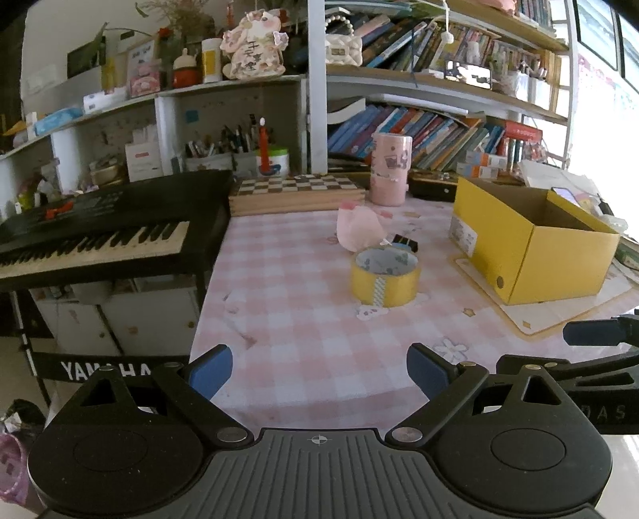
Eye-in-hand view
Going by depth from the camera, is pixel (198, 40) the nearer one relative to pixel (483, 221)? Format: JSON
Answer: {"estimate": false}
Going by depth from the camera, is pixel (399, 313) the nearer one relative to pixel (350, 119)? Format: JSON
Answer: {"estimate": true}
Going by depth from the camera, is pixel (419, 103) the nearer one relative to pixel (308, 351)? Format: JSON
Answer: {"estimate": false}
Can you tell how far pixel (364, 345) is from the camera (centimeters)? Format: JSON
Answer: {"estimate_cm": 30.1}
